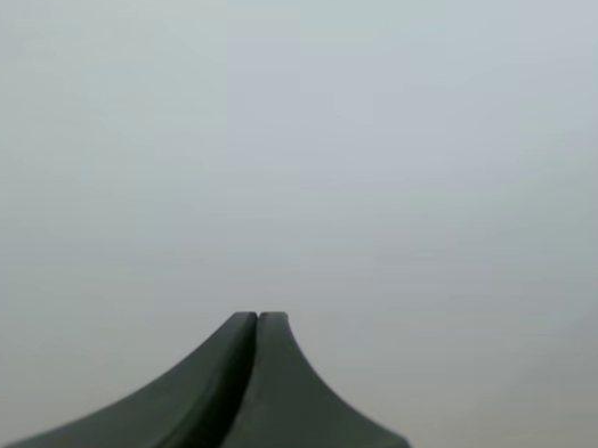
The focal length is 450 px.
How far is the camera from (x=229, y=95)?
46.1 centimetres

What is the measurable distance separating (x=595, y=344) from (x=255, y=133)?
0.40 meters

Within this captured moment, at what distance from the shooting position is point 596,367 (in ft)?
1.42

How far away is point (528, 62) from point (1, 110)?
0.55 m

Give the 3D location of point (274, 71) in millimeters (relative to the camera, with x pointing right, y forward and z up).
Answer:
(-26, 464, 161)

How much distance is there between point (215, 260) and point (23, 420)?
0.23m

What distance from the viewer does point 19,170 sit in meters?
0.45

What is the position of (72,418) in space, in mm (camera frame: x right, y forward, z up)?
(-213, 420, -184)

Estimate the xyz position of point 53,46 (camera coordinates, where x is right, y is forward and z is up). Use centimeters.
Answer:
(-25.4, 45.8, 18.4)

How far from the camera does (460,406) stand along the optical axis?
0.43 meters

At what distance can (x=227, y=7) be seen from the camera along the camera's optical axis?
1.543 feet

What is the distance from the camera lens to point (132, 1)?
1.546 ft

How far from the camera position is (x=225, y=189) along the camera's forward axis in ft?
1.44

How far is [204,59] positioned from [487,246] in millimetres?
349

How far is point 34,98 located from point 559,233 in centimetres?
55.1

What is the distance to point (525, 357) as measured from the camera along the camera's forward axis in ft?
1.41

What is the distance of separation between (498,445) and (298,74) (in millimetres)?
421

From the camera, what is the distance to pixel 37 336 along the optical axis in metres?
0.42
